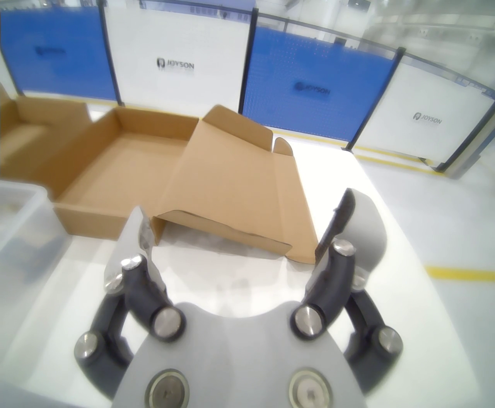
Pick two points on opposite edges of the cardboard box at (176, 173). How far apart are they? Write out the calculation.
True span ≈ 48.5 cm
Endpoints: (51, 158), (302, 189)
Span in the image = √((302 - 51)² + (189 - 158)²) = 253 px
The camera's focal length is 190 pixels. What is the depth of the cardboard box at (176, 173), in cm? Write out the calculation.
Depth = focal length · true span / span in the image = 190 · 48.5 / 253 = 36.4 cm
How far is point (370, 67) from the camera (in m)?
1.839
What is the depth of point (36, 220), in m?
0.197
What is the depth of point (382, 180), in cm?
213.0
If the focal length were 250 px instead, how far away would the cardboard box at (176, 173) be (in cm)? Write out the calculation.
Depth = focal length · true span / span in the image = 250 · 48.5 / 253 = 47.9 cm
